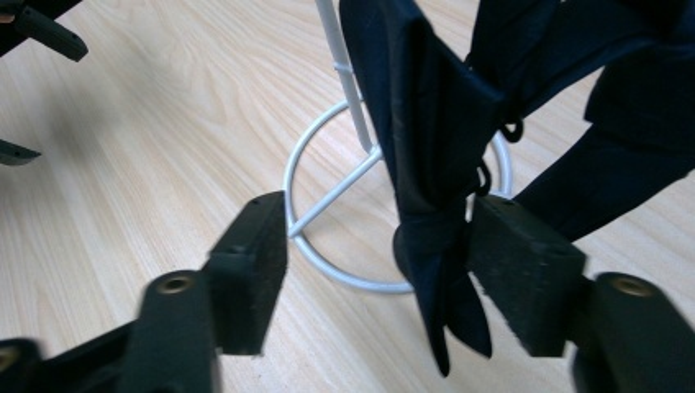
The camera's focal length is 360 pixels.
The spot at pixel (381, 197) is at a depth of 8.4in.
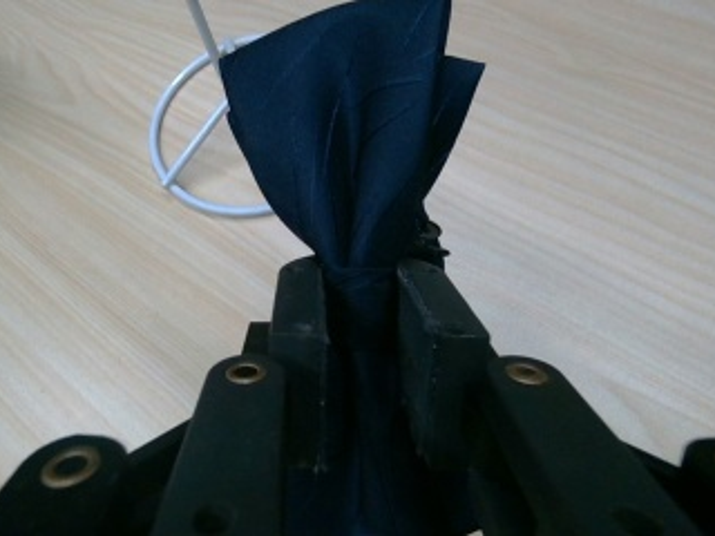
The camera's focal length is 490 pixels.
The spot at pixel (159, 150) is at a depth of 11.3in.
